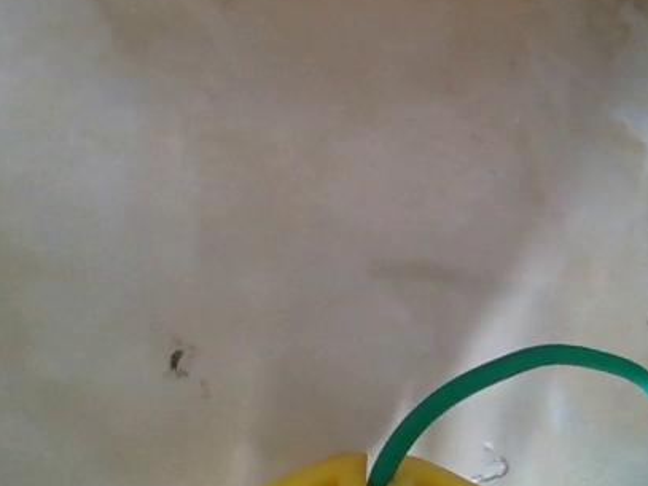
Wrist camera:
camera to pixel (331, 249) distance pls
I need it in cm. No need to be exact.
Pixel (331, 249) has a depth from the camera of 10 centimeters.
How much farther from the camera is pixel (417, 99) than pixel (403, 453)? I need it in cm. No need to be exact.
Relative to pixel (403, 453), pixel (417, 99) is further back by 3 centimeters.
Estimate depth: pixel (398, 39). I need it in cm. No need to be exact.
Pixel (398, 39) sits 11 centimeters from the camera.
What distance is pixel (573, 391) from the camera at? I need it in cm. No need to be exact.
The camera's distance to pixel (573, 391) comes out to 11 centimeters.
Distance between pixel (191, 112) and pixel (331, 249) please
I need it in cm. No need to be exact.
As the crow flies, pixel (191, 112) to pixel (331, 249) is 3 centimeters.
